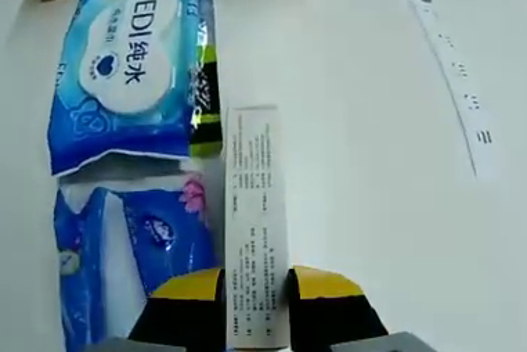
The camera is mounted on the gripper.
- Is it true that the blue packs is anywhere but the left half of the image?
= no
- Which half, top or bottom, does the blue packs occupy after the frame is given a three-quarter turn anticlockwise?
= top
- For a loop over y counting up from 0 in top-left-origin pixel coordinates, which is reached first, the blue packs or the white pack?
= the blue packs
